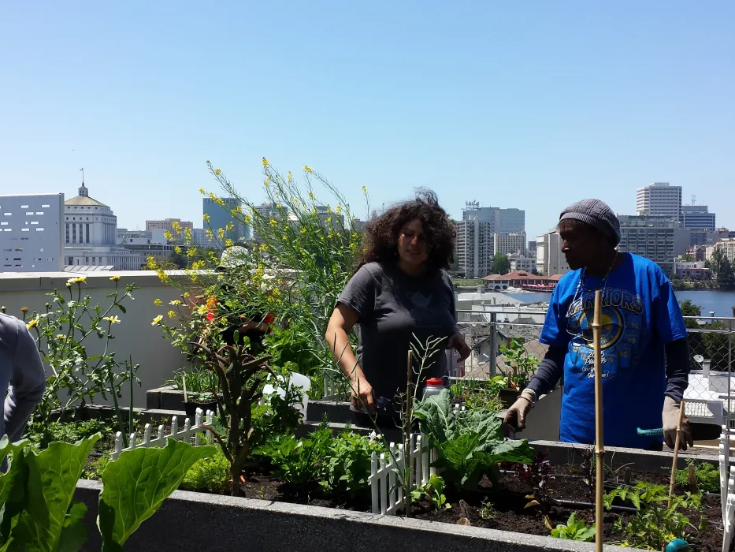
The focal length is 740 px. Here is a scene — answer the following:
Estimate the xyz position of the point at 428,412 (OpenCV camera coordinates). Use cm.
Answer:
(22, 49, 266)

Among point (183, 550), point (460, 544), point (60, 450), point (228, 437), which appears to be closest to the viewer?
point (60, 450)

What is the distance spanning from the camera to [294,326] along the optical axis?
5172 millimetres

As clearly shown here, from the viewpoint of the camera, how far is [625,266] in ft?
8.68

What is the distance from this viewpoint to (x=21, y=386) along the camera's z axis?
2182 mm

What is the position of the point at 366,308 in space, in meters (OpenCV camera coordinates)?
(0.00, 0.14, 3.17)

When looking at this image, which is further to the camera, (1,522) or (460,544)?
(460,544)

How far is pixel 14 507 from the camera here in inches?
40.5

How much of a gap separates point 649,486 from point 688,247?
37965mm

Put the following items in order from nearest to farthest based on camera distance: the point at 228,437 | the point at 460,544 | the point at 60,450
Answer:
1. the point at 60,450
2. the point at 460,544
3. the point at 228,437

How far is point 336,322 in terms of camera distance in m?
3.10

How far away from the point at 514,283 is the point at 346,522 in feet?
96.1

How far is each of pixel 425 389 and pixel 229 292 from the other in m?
3.03

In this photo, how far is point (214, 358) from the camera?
2.66 m

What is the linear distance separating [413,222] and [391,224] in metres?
0.11

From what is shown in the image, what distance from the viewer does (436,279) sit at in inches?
129

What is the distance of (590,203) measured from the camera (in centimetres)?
253

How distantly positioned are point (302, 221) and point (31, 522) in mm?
4809

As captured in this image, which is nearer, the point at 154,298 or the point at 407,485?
the point at 407,485

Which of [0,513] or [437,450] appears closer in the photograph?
[0,513]

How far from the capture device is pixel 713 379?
422 inches

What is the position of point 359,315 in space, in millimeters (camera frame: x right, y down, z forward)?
(-33, 170, 3154)

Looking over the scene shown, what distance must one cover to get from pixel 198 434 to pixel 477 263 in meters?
22.2
